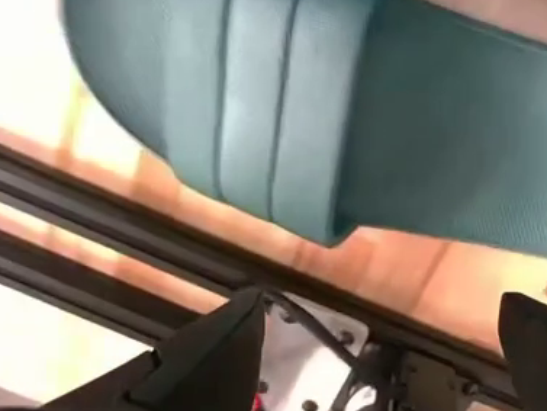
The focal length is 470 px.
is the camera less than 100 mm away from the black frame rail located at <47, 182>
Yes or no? no
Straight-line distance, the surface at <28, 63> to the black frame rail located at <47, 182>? Around 60 mm, point to point.
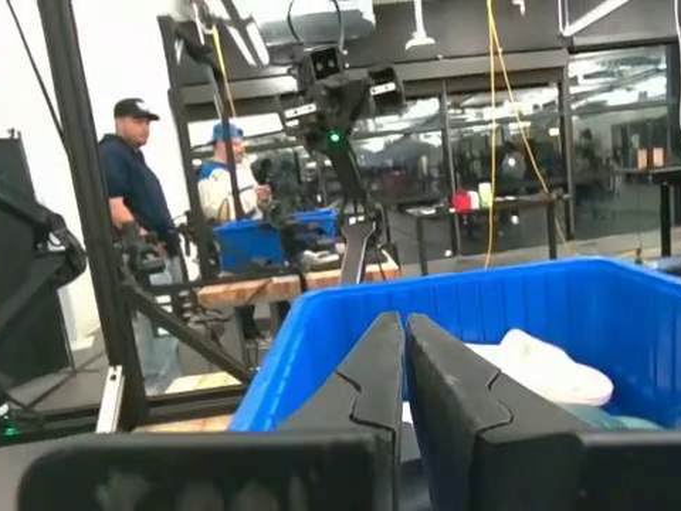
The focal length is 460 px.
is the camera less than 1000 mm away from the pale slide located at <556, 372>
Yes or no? yes
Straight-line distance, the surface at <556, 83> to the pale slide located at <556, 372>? Around 5138 mm, point to point.
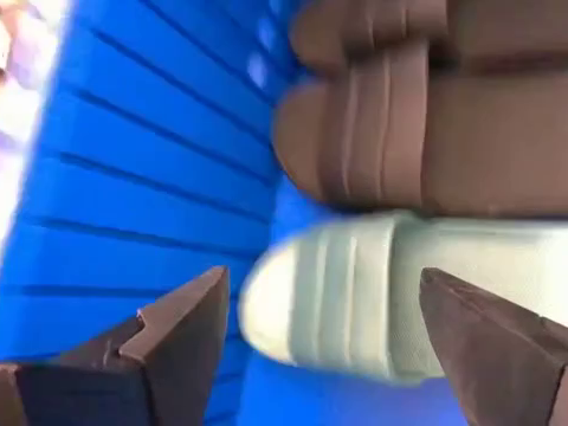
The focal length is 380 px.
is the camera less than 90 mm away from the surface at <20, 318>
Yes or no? no
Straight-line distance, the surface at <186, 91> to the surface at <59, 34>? Around 76 mm, point to point.
